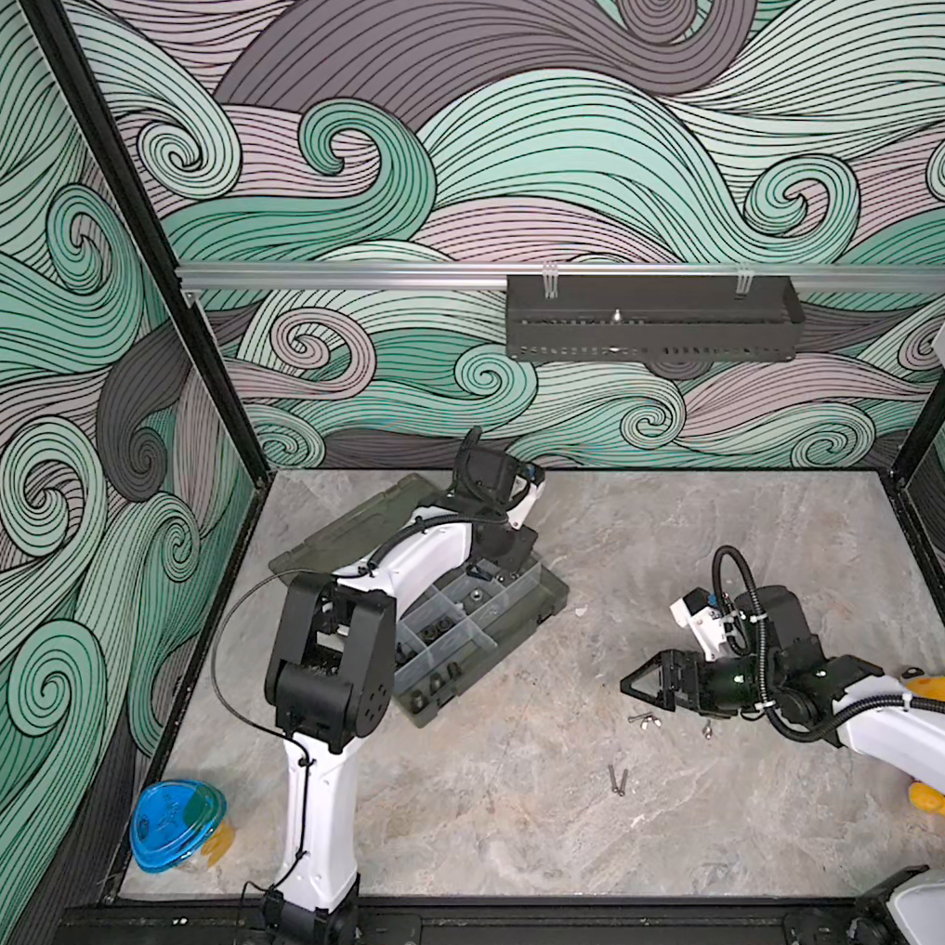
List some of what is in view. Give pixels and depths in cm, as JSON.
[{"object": "blue lid fruit cup", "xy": [178, 824], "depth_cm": 74.4}, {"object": "grey compartment organizer box", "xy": [476, 617], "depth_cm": 97.8}]
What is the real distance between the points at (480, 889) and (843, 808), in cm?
46.3
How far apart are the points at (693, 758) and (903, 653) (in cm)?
36.5
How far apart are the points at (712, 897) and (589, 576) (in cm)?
47.7
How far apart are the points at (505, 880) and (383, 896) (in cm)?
14.4
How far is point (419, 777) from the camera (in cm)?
87.9
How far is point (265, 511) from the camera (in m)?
1.176
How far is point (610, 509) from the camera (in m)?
1.187
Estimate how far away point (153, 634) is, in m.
0.958
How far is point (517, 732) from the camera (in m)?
0.921
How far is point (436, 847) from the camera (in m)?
0.826
